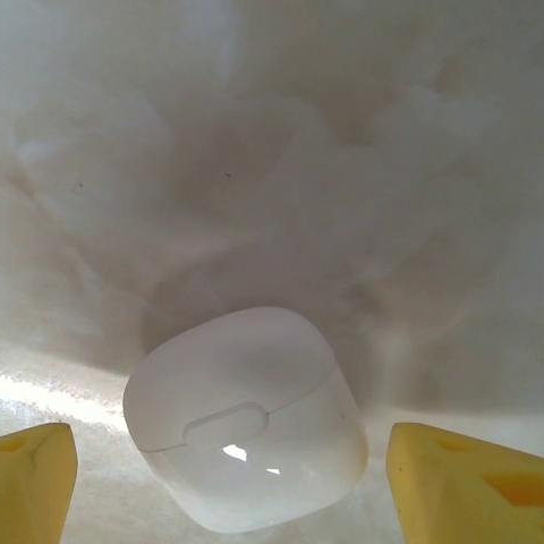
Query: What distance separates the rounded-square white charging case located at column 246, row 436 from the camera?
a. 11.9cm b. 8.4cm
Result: b
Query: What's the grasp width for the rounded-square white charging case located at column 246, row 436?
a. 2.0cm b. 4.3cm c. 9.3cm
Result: b
